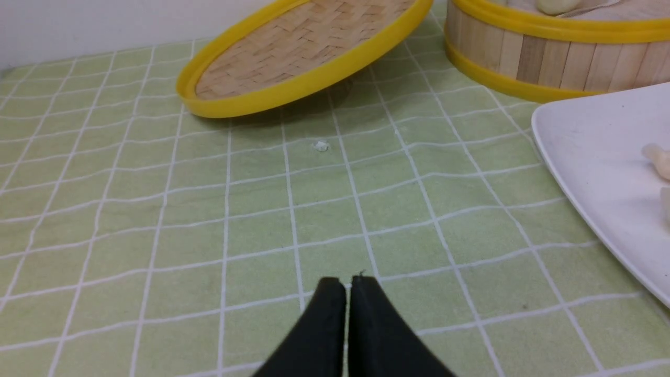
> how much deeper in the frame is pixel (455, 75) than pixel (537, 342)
about 0.210 m
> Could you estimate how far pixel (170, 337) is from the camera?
about 0.273 m
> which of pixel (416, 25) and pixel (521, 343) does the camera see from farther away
pixel (416, 25)
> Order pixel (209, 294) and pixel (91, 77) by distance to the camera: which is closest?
pixel (209, 294)
